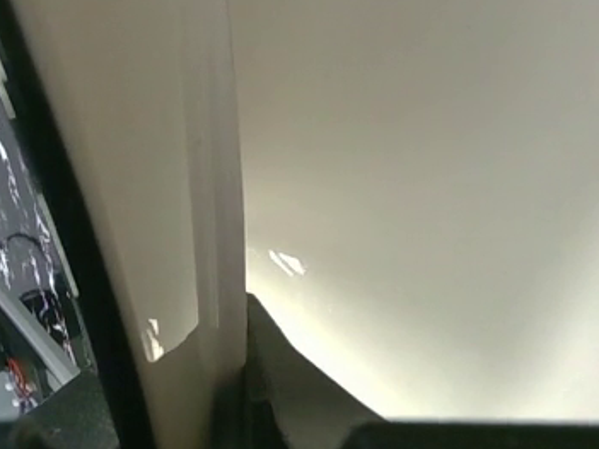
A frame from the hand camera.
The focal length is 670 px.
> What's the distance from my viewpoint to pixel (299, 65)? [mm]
220
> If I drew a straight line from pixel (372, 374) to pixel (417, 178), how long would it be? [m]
0.081
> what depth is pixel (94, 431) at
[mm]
70
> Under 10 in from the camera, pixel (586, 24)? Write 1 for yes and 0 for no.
1
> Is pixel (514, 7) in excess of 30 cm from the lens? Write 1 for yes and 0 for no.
0
